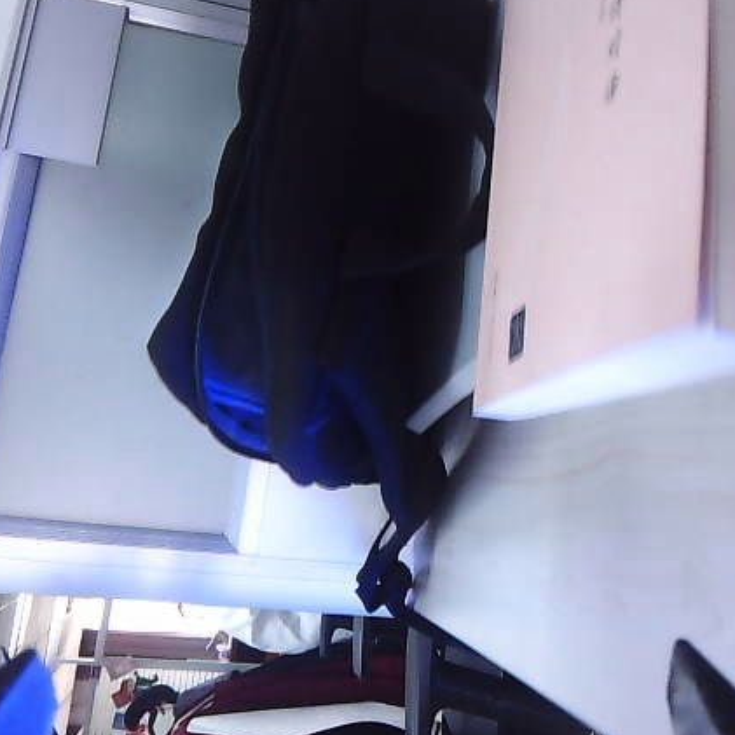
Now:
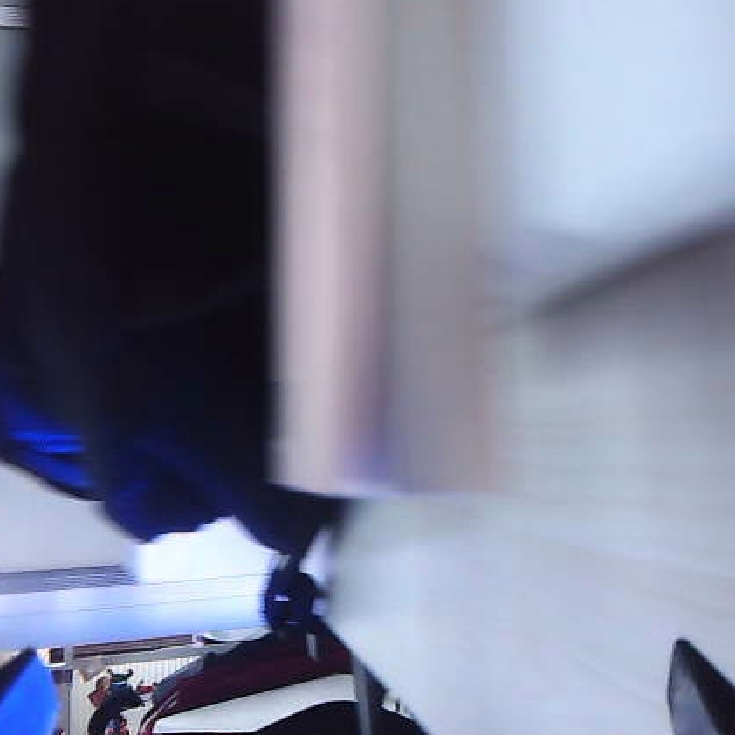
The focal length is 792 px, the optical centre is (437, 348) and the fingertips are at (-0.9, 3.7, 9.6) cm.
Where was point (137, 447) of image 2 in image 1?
[330, 380]
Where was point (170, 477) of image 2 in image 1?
[348, 417]
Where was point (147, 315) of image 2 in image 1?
[350, 267]
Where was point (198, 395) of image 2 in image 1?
[377, 348]
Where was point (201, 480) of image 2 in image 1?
[369, 428]
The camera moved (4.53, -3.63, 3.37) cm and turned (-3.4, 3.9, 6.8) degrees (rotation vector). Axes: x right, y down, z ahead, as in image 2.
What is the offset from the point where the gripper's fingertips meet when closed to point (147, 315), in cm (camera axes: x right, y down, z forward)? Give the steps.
In image 1: (350, 267)
Lens distortion: small
Without the rotation = (350, 267) rotated by (3.4, -3.9, -6.8) degrees = (282, 233)
Shift in x = 282 - 147 = 135 px
Pixels from centre = 282 - 437 = -155 px
Depth = (focal length × move right - pixels from centre × move ahead) / shift = (792 × 4.53 - (-155) × 3.37) / 135 = (3587.76 - (-522.35)) / 135 = 4110.11 / 135 = 30.4 cm
Right of the camera = (x - centre x) × depth / focal length = (147 - 437) × 30.4 / 792 = -11.1 cm
Down from the camera = (y - centre y) × depth / focal length = (315 - 348) × 30.4 / 792 = -1.3 cm
From the fingertips = (right, down, depth) - fingertips = (-11.1, -1.3, 30.4) - (-0.9, 3.7, 9.6) = (-10.2, -5.0, 20.8) cm
Between the fingers? no
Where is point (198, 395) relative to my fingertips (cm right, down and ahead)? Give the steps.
In image 1: (377, 348)
Lens distortion: small
Without the rotation = (377, 348) rotated by (3.4, -3.9, -6.8) degrees = (320, 311)
Shift in x = 320 - 198 = 122 px
Pixels from centre = 320 - 437 = -117 px
Depth = (focal length × move right - pixels from centre × move ahead) / shift = (792 × 4.53 - (-117) × 3.37) / 122 = (3587.76 - (-394.29)) / 122 = 3982.05 / 122 = 32.6 cm
Right of the camera = (x - centre x) × depth / focal length = (198 - 437) × 32.6 / 792 = -9.8 cm
Down from the camera = (y - centre y) × depth / focal length = (395 - 348) × 32.6 / 792 = 1.9 cm
From the fingertips = (right, down, depth) - fingertips = (-9.8, 1.9, 32.6) - (-0.9, 3.7, 9.6) = (-8.9, -1.8, 23.0) cm
Between the fingers? no
